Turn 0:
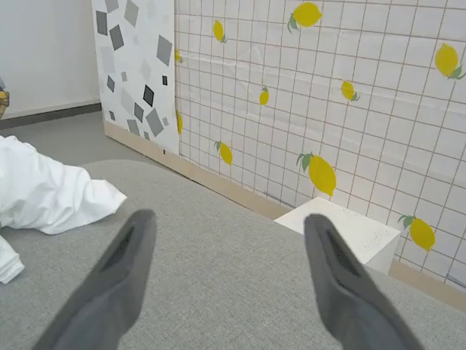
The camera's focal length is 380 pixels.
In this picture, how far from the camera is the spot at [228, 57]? Estimated at 104.5 cm.
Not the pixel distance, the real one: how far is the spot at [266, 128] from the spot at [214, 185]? About 30.3 cm apart.
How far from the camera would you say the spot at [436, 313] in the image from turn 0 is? Depth: 31.8 cm.
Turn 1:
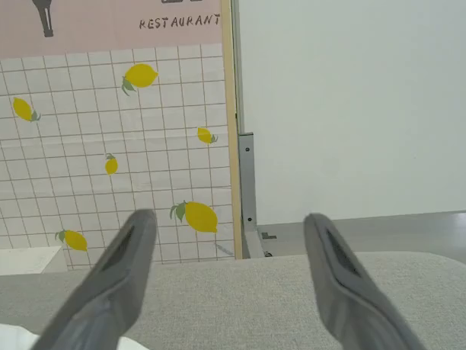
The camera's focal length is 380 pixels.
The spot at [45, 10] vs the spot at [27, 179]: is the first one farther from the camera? no
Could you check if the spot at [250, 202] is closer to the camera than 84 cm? no
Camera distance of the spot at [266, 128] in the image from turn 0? 102.9 cm from the camera.
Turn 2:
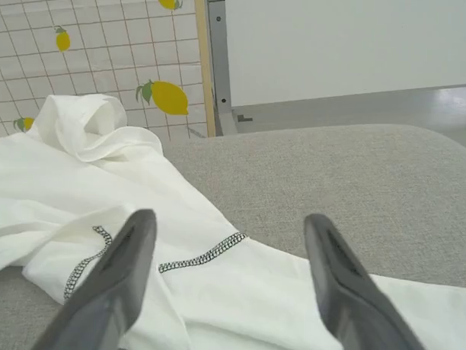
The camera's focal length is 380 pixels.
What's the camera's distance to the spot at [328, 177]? I'd say 35.4 cm.
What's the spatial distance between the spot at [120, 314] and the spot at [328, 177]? Around 30.2 cm, point to point.
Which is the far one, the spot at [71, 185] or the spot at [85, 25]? It's the spot at [85, 25].
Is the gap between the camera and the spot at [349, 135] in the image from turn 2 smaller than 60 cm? yes
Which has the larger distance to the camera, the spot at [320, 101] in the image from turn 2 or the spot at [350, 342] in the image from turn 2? It would be the spot at [320, 101] in the image from turn 2.
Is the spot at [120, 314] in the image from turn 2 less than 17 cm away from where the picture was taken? yes
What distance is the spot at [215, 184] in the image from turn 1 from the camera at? Approximately 91.5 cm.
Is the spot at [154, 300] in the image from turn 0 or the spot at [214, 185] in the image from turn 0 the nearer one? the spot at [154, 300] in the image from turn 0
